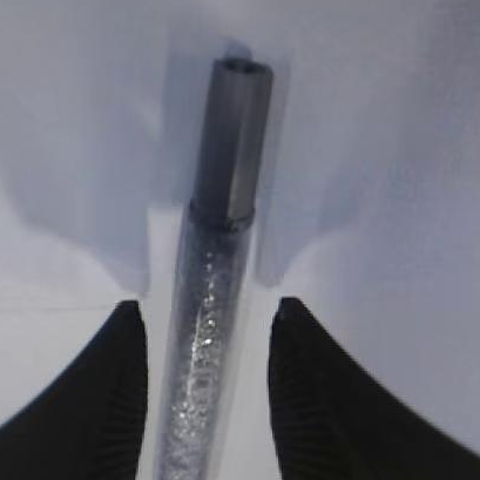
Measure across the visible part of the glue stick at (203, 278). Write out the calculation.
Actual span ≈ 1.5 cm
Edges: (175, 274), (241, 285)
Span in the image = √((241 − 175)² + (285 − 274)²) = 67 px
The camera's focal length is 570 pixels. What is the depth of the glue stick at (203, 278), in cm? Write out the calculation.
Distance from the camera = focal length × actual span / span in the image = 570 × 1.5 / 67 = 12.8 cm
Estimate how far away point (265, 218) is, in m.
0.13
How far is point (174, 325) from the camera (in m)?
0.13
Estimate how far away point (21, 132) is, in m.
0.12
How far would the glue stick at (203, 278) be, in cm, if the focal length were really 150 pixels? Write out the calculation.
Distance from the camera = focal length × actual span / span in the image = 150 × 1.5 / 67 = 3.4 cm
